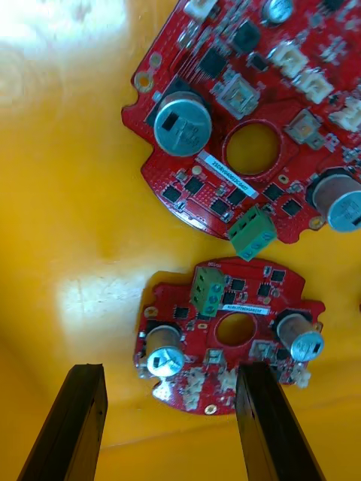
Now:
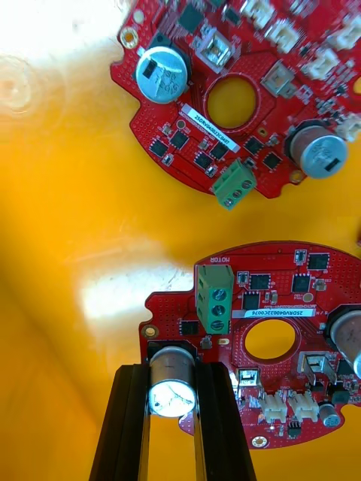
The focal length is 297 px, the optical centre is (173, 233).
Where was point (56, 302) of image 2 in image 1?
[33, 326]
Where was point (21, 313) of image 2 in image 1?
out of view
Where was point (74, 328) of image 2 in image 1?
[53, 355]
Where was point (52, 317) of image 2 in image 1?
[28, 342]
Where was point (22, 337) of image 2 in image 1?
out of view
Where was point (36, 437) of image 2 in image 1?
out of view
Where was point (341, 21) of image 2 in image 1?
out of view
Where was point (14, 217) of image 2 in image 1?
out of view
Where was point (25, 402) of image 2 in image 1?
out of view
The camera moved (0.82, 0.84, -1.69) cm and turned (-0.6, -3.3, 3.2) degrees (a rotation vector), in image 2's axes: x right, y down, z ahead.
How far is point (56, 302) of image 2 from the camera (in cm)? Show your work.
Match in image 1: (33, 326)
Lens distortion: small
With the camera's turn undone = (33, 326) rotated by (0.6, 3.3, -3.2) degrees = (59, 327)
Shift in y = 327 - 302 = 25 px
Pixels from centre = 327 - 233 = 94 px
Depth = (focal length * move down - pixels from centre * move ahead) / shift = (297 * 0.84 - 94 * (-1.69)) / 25 = (249.48 - (-158.86)) / 25 = 408.34 / 25 = 16.3 cm
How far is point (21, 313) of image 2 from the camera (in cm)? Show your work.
Match in image 1: out of view, so can't triangulate
Estimated depth ~ 15.7 cm
